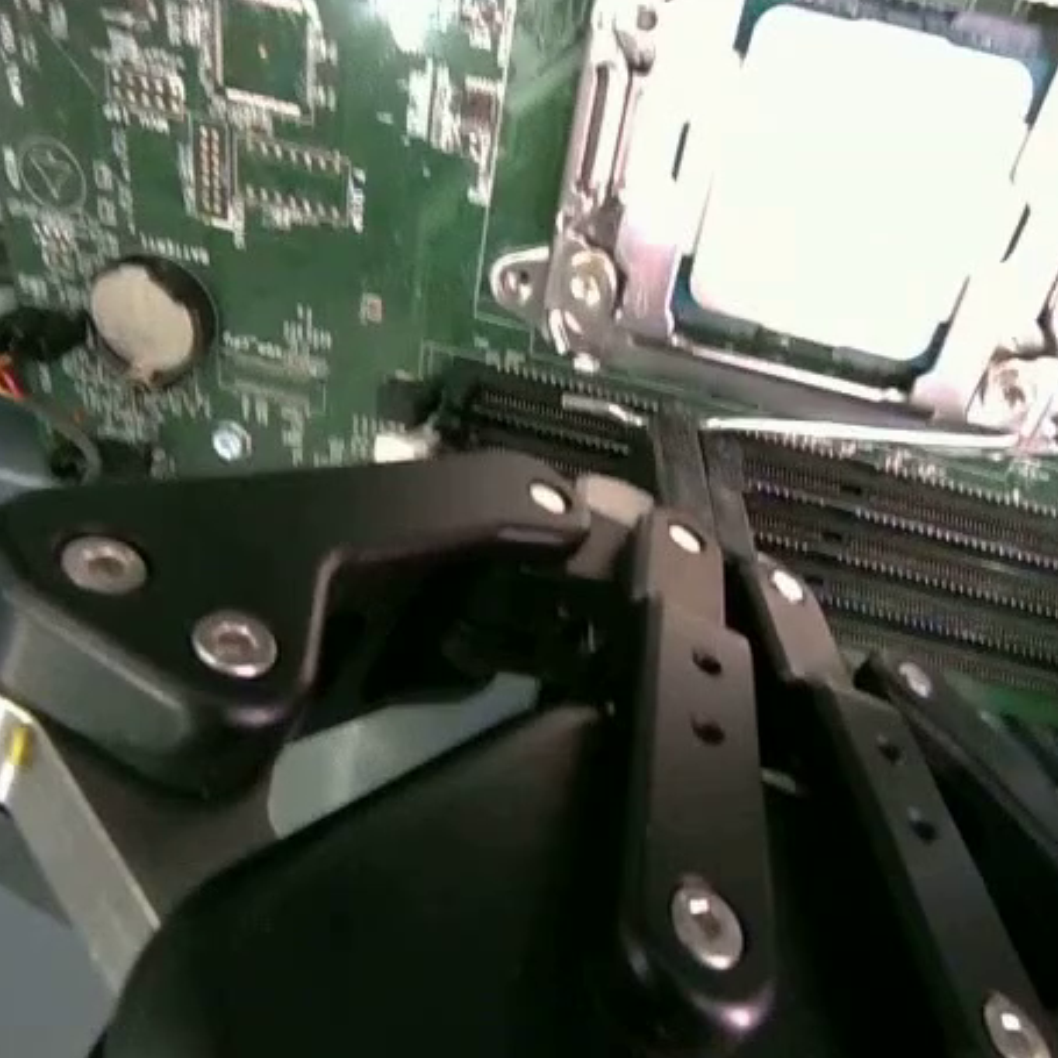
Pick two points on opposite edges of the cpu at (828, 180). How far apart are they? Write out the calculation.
Physical size ~ 4.3 cm
Edges: (716, 153), (1003, 223)
Size in the image = sqrt((1003 - 716)**2 + (223 - 153)**2) = 295 px
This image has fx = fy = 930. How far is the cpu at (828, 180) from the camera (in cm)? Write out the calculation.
Depth = focal length * physical size / size in the image = 930 * 4.3 / 295 = 13.6 cm
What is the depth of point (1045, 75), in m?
0.122
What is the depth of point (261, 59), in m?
0.143
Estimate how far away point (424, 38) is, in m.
0.137
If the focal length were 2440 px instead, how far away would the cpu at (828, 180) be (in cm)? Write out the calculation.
Depth = focal length * physical size / size in the image = 2440 * 4.3 / 295 = 35.6 cm
